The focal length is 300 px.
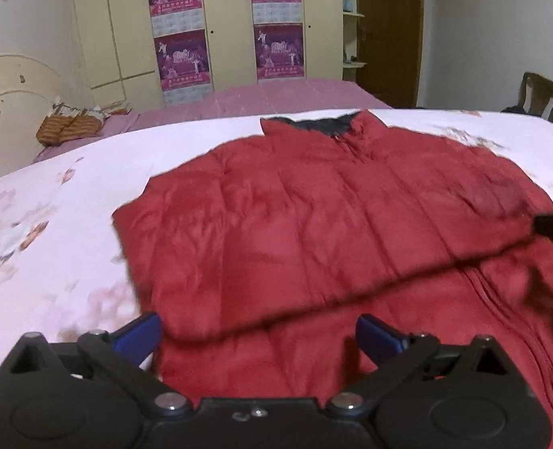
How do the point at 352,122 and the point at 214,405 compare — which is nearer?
the point at 214,405

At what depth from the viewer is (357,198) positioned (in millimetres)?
278

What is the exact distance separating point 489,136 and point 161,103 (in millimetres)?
2243

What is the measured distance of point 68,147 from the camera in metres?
1.236

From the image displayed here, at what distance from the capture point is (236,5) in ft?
5.795

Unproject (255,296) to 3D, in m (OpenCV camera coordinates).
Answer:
(-0.013, 0.045, 0.185)

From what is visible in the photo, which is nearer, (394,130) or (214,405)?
(214,405)

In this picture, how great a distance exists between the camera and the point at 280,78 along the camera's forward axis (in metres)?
2.191

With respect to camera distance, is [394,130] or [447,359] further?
[394,130]

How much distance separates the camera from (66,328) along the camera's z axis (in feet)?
0.602

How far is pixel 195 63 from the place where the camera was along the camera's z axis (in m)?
1.992

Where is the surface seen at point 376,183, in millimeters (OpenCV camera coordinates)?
(104, -43, 298)

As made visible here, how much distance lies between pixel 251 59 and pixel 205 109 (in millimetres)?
863

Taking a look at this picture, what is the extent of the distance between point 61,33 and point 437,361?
7.751 feet

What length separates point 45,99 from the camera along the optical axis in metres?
1.225

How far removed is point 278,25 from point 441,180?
7.148 ft

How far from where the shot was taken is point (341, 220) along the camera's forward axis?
24.8 centimetres
